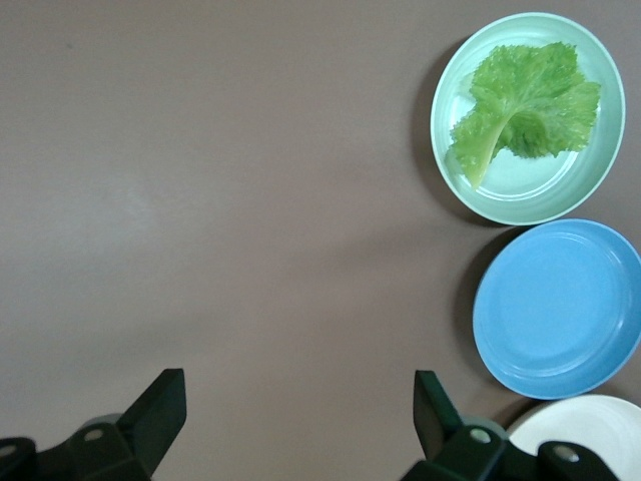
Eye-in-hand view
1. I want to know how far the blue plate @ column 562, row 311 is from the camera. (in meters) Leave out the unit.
0.427
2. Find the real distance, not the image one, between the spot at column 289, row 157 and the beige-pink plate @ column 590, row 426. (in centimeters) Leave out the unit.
46.2
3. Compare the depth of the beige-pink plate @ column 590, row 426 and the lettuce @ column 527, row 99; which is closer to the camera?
lettuce
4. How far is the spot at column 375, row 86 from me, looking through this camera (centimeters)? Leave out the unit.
38.0
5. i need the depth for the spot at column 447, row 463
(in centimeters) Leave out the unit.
9.0
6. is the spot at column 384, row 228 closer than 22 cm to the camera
No
